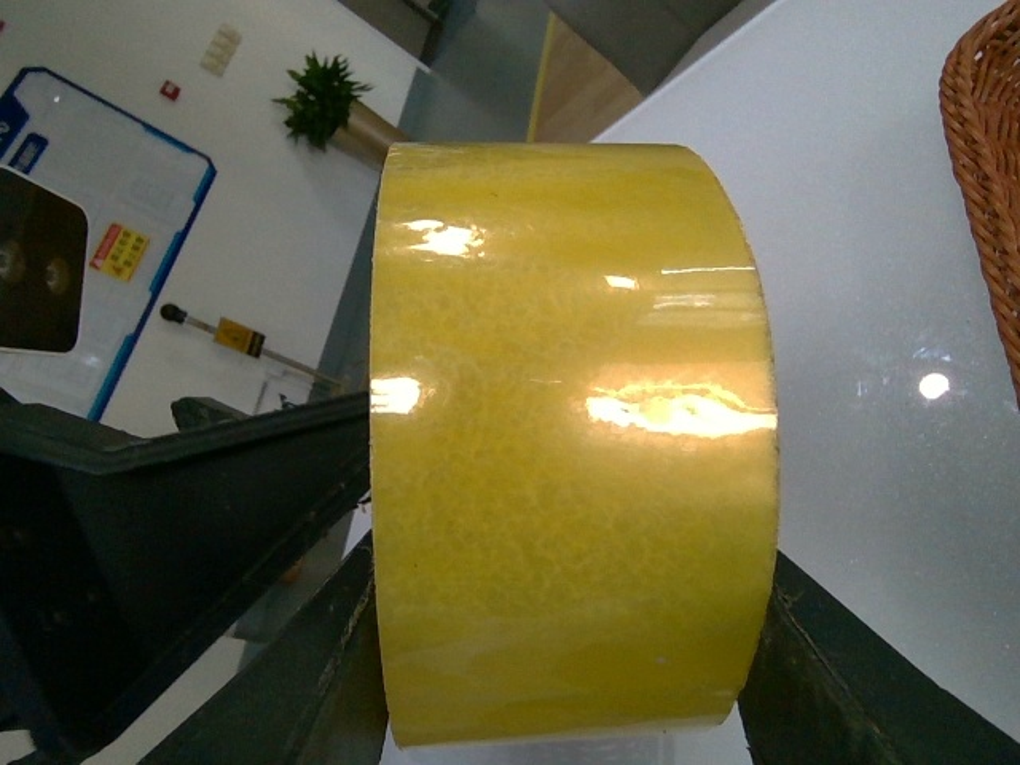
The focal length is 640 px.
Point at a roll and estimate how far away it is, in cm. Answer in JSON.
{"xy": [566, 477], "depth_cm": 7.3}
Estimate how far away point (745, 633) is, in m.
0.077
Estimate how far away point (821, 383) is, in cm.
37.7
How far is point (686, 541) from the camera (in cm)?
7.3
